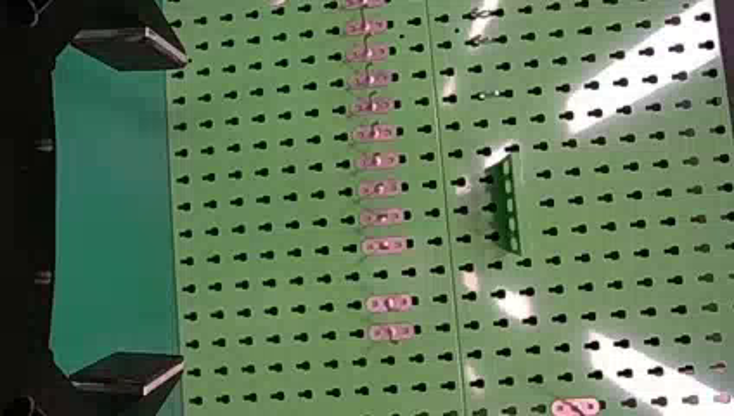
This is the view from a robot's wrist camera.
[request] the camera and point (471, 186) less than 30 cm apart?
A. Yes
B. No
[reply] B
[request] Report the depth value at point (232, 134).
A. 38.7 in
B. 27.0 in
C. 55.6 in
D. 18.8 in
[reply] B
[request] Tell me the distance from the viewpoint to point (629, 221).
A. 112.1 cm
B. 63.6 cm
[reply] B
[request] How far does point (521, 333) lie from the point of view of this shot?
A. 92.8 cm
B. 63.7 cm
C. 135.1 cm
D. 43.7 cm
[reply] B
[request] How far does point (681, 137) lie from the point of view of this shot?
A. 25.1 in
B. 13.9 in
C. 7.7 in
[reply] A
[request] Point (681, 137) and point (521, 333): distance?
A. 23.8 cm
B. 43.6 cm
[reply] B
